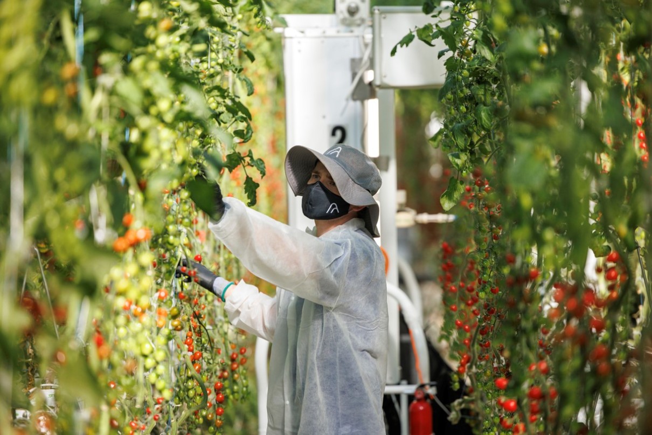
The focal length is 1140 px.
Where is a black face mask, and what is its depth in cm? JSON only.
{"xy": [323, 202], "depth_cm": 404.5}
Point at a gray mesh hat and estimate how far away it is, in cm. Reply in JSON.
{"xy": [342, 173], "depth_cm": 400.7}
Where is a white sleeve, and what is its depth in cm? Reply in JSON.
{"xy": [283, 254], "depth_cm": 372.5}
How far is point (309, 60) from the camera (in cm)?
495.4
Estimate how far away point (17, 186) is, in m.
2.648
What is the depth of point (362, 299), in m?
3.952
